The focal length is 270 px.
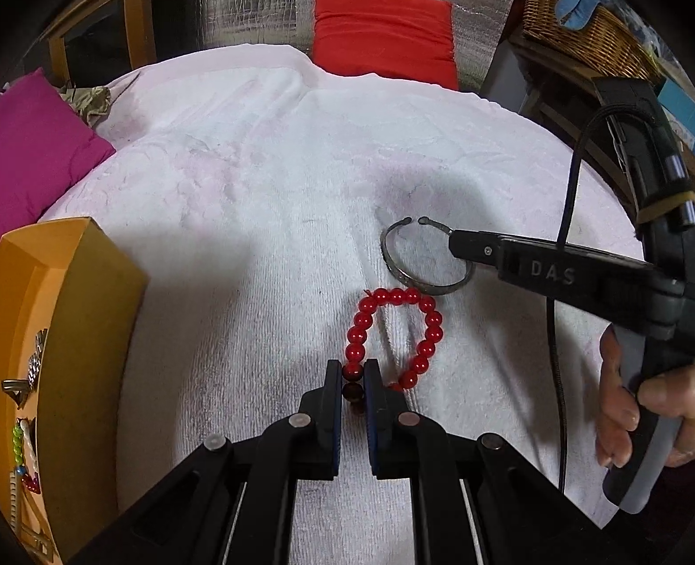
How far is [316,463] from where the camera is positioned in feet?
0.207

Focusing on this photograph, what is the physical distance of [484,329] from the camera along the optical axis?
0.149m

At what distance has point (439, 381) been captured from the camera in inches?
5.18

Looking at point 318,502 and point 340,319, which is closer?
point 318,502

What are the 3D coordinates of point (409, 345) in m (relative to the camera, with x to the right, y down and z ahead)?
(0.034, 0.033, 0.141)

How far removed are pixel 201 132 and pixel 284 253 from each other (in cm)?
23.7

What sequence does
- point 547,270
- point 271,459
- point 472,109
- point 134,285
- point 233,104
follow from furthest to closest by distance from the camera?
point 472,109, point 233,104, point 134,285, point 547,270, point 271,459

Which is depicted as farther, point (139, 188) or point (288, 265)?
point (139, 188)

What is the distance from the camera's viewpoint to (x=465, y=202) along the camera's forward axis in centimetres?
20.8

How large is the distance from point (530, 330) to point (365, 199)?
0.495 ft

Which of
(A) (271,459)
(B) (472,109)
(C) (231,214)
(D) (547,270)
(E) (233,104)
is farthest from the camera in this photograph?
(B) (472,109)

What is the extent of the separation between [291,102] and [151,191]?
8.75 inches

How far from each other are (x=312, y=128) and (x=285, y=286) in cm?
20.1

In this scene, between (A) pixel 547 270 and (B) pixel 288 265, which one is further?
(B) pixel 288 265

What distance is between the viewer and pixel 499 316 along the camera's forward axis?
15.5cm

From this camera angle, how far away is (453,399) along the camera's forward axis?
127 millimetres

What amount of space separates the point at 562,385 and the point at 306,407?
16.8 centimetres

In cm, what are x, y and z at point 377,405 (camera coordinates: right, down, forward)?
(1.0, 4.1, 8.3)

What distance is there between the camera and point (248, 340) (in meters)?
0.135

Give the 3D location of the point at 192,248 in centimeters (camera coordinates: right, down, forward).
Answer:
(-10.5, -2.5, 16.3)

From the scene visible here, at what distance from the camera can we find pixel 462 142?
279 mm

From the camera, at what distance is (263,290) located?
0.153 m

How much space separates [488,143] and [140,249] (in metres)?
0.405
